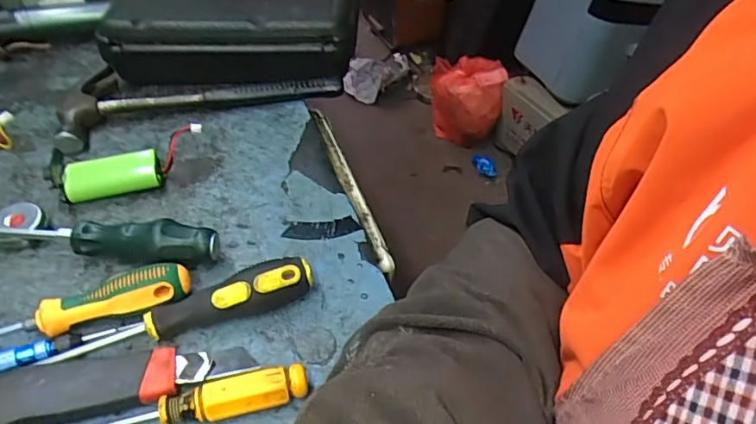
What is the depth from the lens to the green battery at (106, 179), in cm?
43.2
